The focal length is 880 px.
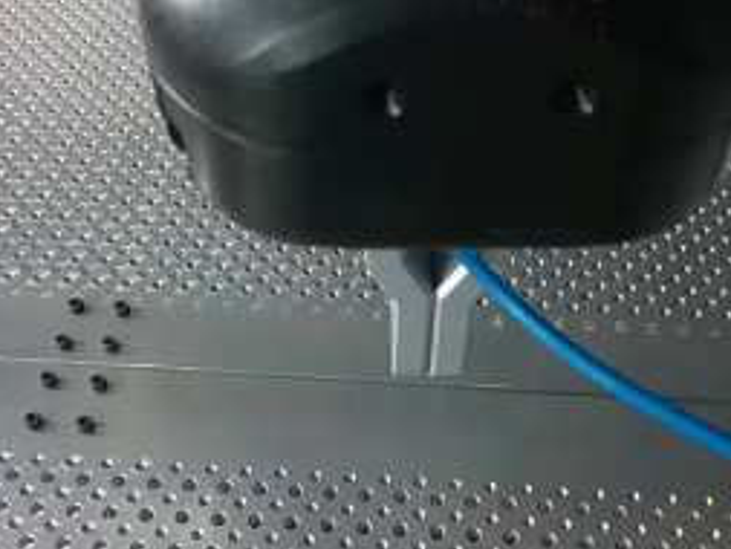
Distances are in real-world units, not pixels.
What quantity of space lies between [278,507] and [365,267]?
7.52 inches

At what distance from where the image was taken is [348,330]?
56.7 cm

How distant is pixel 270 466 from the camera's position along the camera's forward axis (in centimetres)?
49.8

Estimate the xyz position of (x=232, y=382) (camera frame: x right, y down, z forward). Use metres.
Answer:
(-0.082, 0.067, 0.537)

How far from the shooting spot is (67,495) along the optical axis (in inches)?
19.01

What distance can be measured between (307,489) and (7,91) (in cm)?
45.1

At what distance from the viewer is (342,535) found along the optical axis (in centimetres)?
46.8

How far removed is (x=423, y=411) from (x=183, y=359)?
6.06 inches

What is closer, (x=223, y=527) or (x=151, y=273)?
(x=223, y=527)

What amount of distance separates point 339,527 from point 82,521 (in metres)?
0.14

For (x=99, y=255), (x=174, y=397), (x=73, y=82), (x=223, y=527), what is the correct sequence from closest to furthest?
1. (x=223, y=527)
2. (x=174, y=397)
3. (x=99, y=255)
4. (x=73, y=82)

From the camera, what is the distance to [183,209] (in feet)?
2.11

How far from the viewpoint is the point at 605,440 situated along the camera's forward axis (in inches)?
20.20

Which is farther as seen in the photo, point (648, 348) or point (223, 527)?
point (648, 348)

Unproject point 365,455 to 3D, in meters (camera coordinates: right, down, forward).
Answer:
(0.000, 0.105, 0.504)

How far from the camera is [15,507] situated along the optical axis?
47.8 centimetres

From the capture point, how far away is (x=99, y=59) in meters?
0.77

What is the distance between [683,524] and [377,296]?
23.5 cm

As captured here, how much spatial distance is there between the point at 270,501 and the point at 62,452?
0.412ft

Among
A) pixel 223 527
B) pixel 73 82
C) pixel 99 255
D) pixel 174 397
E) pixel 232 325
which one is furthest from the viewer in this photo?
pixel 73 82

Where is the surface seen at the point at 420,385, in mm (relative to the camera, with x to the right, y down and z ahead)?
(34, 69, 538)

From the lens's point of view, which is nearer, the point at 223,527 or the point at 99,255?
the point at 223,527

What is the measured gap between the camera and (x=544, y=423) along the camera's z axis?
1.709ft
